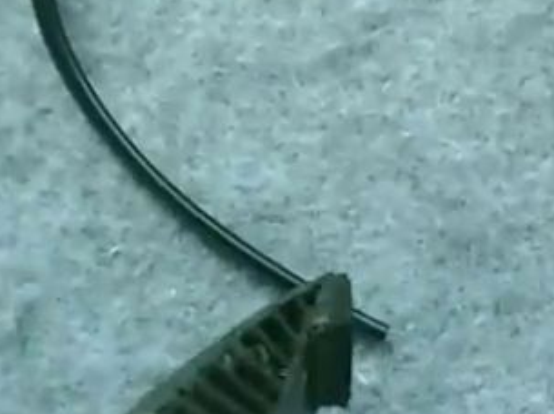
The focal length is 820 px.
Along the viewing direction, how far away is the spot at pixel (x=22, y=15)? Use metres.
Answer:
It's about 0.158 metres away.
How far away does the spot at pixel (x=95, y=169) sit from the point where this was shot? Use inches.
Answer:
The depth is 6.1 inches.
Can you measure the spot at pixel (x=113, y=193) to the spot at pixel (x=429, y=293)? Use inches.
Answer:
It's about 2.3 inches.
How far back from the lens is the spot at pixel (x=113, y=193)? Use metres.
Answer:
0.153 metres, roughly.
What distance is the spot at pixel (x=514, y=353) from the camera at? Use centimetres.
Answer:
Close to 14.2 centimetres.
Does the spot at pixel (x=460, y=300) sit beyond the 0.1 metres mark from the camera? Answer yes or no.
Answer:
Yes
